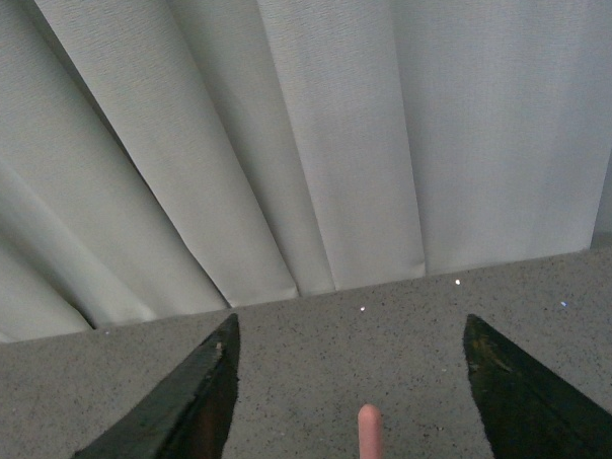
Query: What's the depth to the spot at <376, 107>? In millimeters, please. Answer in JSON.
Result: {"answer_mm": 291}
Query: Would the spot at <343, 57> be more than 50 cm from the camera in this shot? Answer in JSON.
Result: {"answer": false}
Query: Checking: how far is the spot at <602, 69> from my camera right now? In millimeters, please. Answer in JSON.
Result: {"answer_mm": 278}
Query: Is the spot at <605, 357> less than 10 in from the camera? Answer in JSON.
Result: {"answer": false}
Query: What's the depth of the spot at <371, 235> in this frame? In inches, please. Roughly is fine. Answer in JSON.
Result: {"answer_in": 15}
